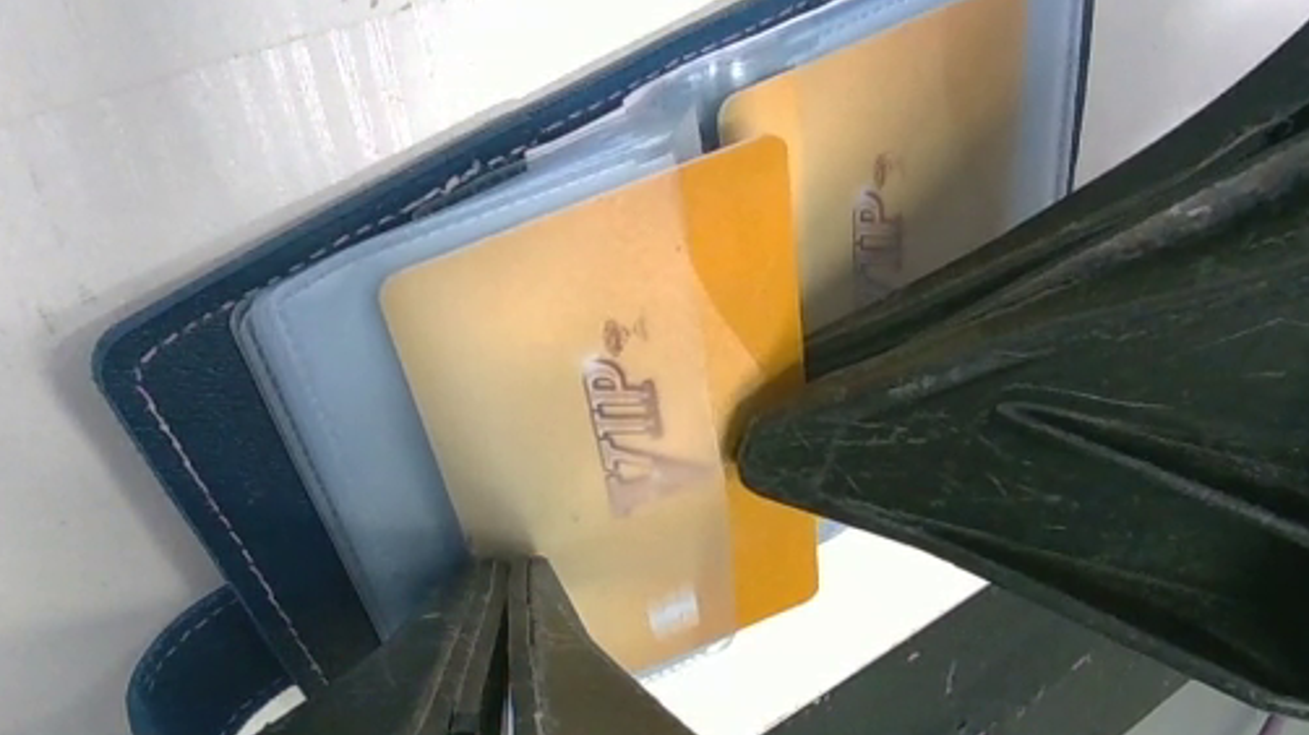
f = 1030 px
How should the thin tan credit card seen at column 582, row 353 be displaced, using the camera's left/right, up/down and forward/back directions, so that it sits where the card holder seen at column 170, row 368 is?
left by 0.046 metres, then down by 0.004 metres, then back by 0.020 metres
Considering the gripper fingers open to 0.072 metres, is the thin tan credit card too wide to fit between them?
no
